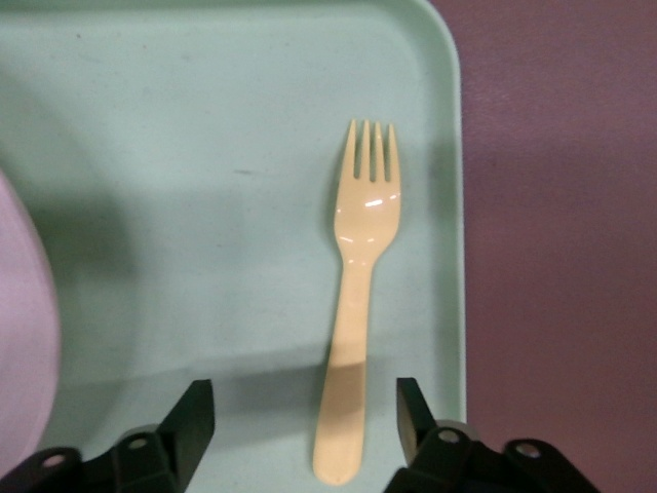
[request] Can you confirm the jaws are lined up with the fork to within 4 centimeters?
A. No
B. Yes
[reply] A
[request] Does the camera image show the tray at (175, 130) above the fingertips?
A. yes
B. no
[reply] A
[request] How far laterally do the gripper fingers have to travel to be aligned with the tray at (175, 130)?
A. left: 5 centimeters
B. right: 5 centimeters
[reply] A
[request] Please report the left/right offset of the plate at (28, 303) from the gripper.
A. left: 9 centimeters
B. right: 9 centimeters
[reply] A
